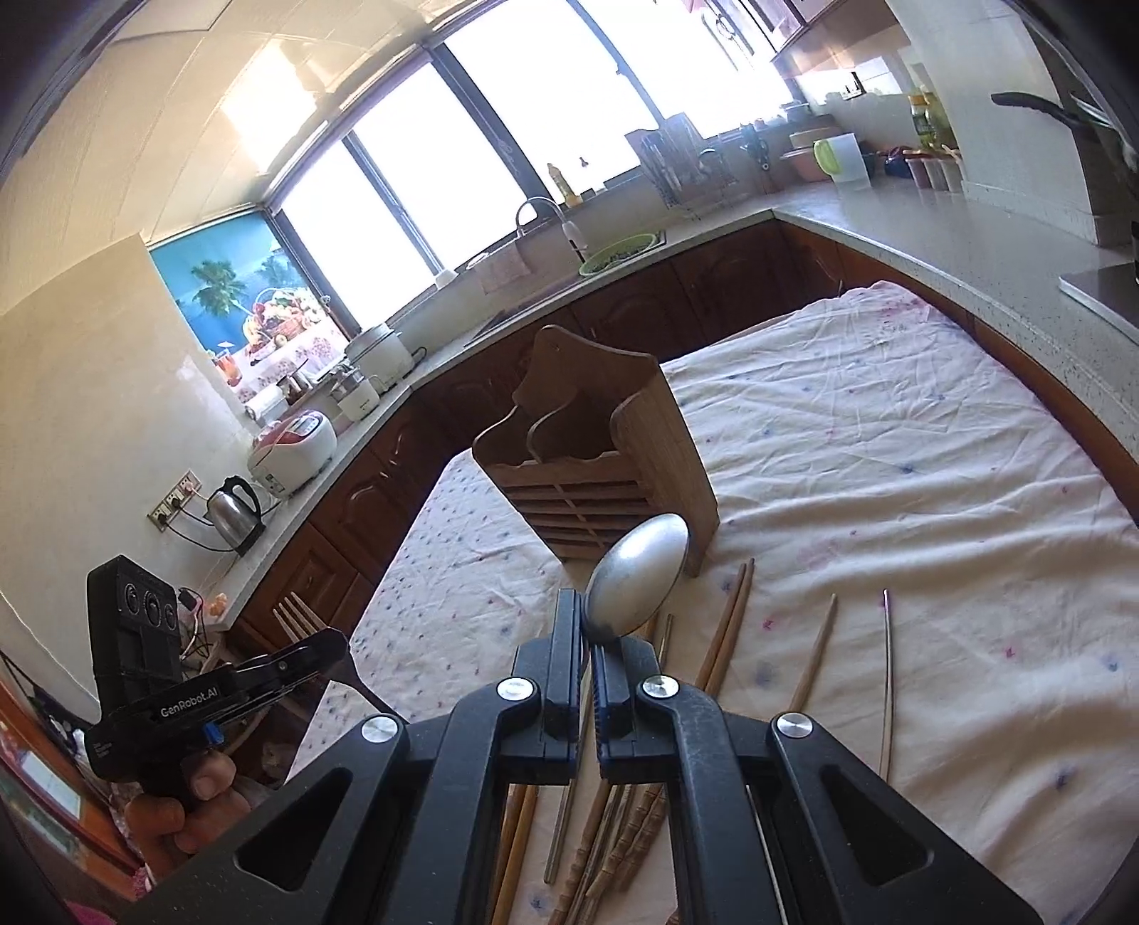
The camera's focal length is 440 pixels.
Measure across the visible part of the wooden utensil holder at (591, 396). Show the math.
Actual size: about 17.6 cm
Edge pixels: (496, 424), (711, 489)
Size in pixels = sqrt((711 - 496)^2 + (489 - 424)^2) = 225 px
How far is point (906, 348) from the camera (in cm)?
34.3
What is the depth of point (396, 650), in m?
0.411
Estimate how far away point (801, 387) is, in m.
0.394
